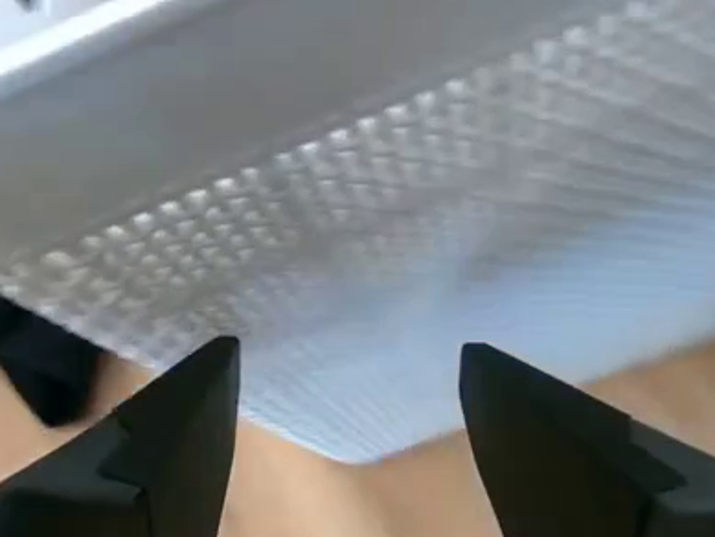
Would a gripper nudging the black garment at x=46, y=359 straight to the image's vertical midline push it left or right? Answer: right
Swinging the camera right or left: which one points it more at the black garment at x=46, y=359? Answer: left
